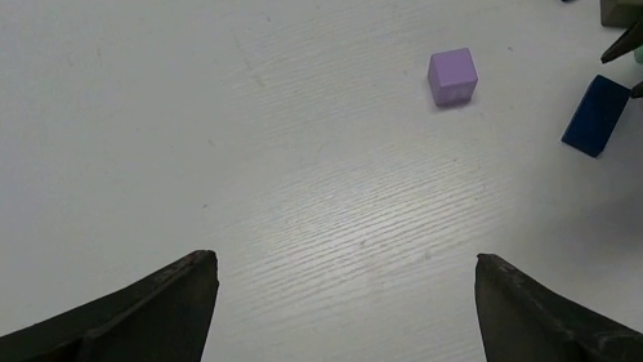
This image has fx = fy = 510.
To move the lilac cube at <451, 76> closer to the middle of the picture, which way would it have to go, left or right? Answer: left
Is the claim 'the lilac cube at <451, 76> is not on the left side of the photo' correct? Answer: yes
